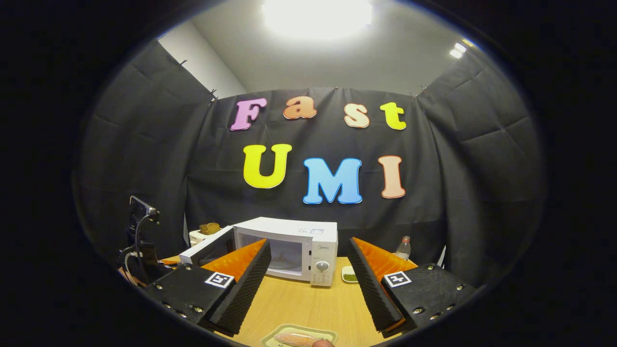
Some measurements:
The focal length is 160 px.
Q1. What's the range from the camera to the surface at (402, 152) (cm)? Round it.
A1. 89cm

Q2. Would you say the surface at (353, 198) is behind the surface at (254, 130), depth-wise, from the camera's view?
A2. no

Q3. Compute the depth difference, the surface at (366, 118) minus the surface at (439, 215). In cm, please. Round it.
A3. 28cm

